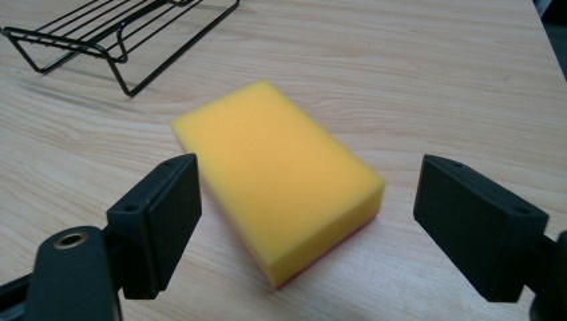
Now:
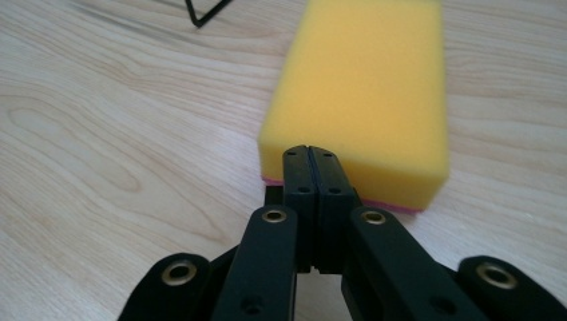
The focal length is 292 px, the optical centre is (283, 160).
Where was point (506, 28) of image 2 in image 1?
[372, 80]
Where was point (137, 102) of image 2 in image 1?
[74, 163]
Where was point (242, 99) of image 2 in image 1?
[163, 153]
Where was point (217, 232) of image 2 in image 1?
hidden
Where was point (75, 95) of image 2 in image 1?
[18, 162]
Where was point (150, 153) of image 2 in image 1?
[83, 204]
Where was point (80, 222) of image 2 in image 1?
[15, 269]
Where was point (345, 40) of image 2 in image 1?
[232, 103]
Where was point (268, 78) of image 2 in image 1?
hidden
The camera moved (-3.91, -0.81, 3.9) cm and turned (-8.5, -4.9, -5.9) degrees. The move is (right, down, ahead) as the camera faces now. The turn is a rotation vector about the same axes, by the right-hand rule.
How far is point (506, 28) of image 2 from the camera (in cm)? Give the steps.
Same point in image 1: (372, 80)
Lens distortion: small
With the camera's turn undone = (372, 80) rotated by (8.5, 4.9, 5.9) degrees = (417, 40)
Parallax in x = 417 - 506 = -89 px
Pixels from centre = 417 - 283 = 134 px
Depth = (focal length * move right - pixels from centre * move ahead) / parallax = (292 * (-3.91) - 134 * 3.9) / (-89) = (-1141.72 - 522.6) / (-89) = -1664.32 / (-89) = 18.7 cm
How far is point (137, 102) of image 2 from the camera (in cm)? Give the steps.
Same point in image 1: (74, 163)
Lens distortion: small
With the camera's turn undone = (74, 163) rotated by (8.5, 4.9, 5.9) degrees = (110, 101)
Parallax in x = 110 - 137 = -27 px
Pixels from centre = 110 - 283 = -173 px
Depth = (focal length * move right - pixels from centre * move ahead) / parallax = (292 * (-3.91) - (-173) * 3.9) / (-27) = (-1141.72 - (-674.7)) / (-27) = -467.02 / (-27) = 17.3 cm
